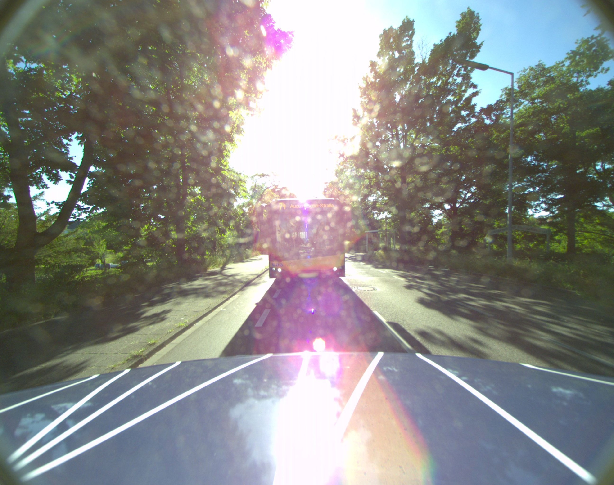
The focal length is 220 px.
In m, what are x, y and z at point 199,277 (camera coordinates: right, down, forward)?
(-4.74, 1.41, 9.40)

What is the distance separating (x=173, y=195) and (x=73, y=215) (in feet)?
10.7

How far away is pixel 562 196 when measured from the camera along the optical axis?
10064 millimetres

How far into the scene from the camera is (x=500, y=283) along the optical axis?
303 inches

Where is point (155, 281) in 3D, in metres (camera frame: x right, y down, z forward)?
(-5.17, 1.23, 7.31)

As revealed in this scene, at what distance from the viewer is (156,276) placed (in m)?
7.63

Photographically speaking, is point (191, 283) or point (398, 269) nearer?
point (191, 283)

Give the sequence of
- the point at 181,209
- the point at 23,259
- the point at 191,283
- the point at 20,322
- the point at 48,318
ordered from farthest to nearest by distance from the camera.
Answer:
1. the point at 181,209
2. the point at 191,283
3. the point at 23,259
4. the point at 48,318
5. the point at 20,322

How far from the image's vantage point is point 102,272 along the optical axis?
675 cm

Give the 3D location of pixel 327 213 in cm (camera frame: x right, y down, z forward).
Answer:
(61, -103, 704)

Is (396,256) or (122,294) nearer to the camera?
(122,294)

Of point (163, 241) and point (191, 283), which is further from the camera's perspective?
point (163, 241)

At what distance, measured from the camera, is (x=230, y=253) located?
15618 millimetres

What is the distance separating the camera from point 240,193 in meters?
11.5

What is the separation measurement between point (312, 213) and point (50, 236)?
718cm

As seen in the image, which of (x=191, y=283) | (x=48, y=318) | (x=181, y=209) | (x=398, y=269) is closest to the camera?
(x=48, y=318)

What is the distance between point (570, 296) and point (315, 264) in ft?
22.3

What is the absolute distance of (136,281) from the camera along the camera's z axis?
7.13m

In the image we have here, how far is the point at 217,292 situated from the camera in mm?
6934

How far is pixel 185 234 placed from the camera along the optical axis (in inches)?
529

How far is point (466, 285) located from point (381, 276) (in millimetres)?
3085

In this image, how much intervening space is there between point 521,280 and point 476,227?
1786cm

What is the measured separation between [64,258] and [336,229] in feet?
45.6
